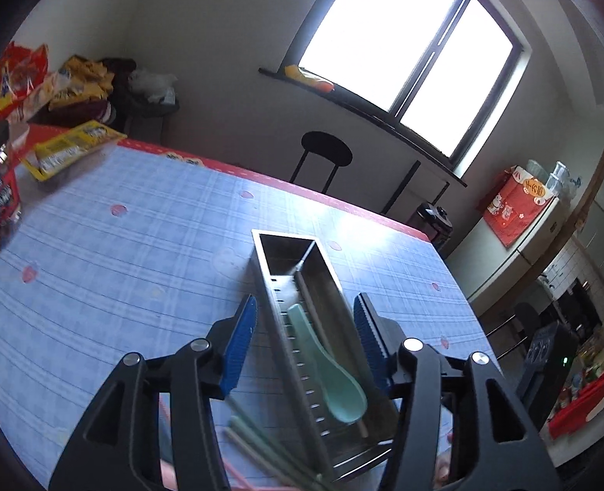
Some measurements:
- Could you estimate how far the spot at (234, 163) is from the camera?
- 45.3 inches
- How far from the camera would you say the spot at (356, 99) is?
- 43.7 inches
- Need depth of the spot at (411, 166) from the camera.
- 52.0 inches
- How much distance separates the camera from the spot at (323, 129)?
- 43.8 inches
